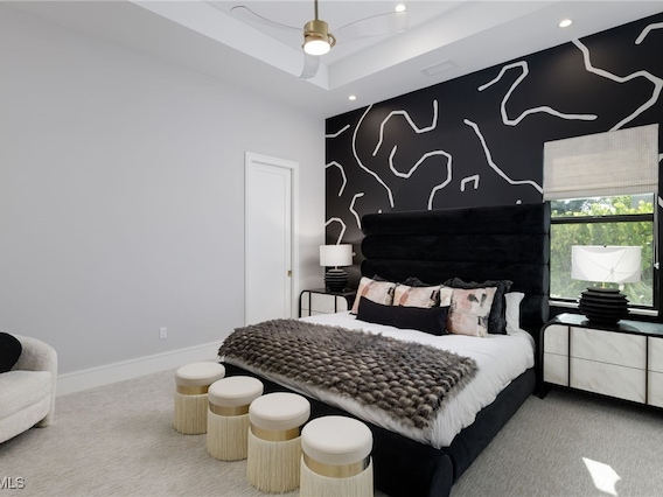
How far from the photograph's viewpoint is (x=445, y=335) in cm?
302

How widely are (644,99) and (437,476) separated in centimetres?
331

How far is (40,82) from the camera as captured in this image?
9.51 feet

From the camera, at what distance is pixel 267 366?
7.97 feet

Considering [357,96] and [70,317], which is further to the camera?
[357,96]

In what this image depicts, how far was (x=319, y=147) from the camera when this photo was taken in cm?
530

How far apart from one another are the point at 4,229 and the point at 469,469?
3.54m

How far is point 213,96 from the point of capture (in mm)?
4028

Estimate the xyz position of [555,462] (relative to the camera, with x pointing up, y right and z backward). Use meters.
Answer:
(-1.21, 1.26, -2.18)

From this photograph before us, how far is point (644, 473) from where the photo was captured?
2093 millimetres

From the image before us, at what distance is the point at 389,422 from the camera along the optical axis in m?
1.85

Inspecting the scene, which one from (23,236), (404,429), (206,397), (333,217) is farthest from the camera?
(333,217)

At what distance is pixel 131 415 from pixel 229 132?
295 centimetres

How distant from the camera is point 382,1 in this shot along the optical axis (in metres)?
3.27

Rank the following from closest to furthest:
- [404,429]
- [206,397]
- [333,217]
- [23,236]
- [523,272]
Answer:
[404,429], [206,397], [23,236], [523,272], [333,217]

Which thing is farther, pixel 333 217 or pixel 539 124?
pixel 333 217

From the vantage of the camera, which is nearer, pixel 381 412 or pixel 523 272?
pixel 381 412

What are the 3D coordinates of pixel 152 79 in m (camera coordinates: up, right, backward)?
(1.61, -1.71, -3.54)

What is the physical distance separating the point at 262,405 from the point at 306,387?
0.32m

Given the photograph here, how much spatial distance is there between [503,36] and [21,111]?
3.97m

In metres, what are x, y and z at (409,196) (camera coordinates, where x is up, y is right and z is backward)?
(0.61, 0.91, -4.51)

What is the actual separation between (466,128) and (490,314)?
201 centimetres

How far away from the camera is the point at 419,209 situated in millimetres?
4409
